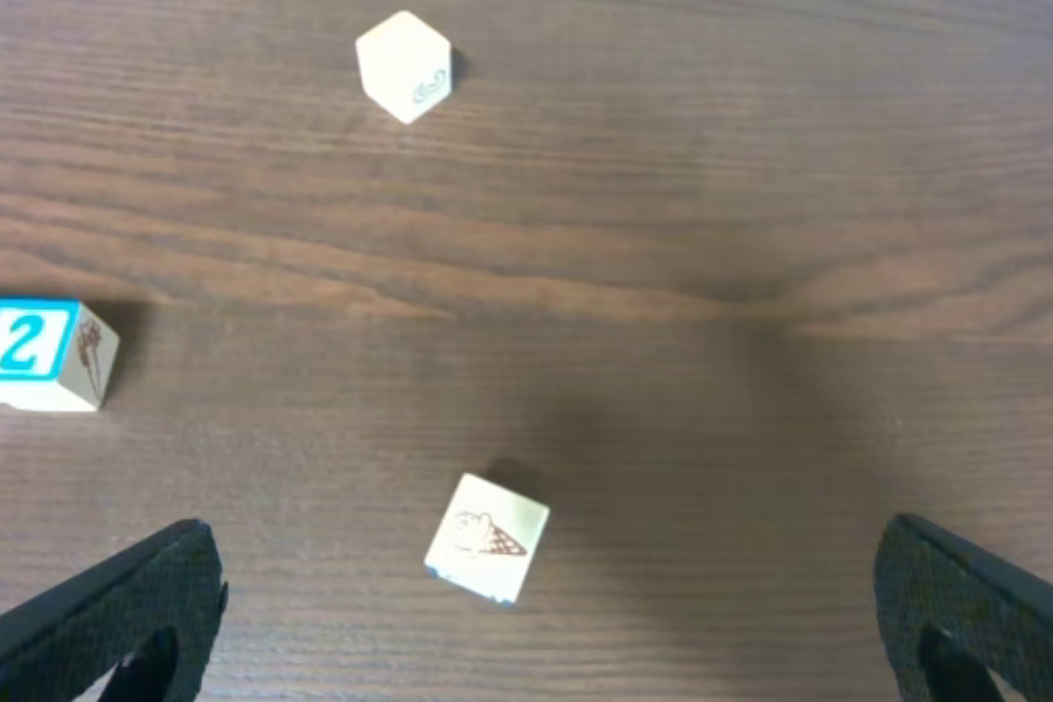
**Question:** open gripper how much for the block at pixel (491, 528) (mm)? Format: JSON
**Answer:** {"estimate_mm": 30}

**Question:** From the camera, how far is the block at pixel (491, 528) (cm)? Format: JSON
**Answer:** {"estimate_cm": 20.9}

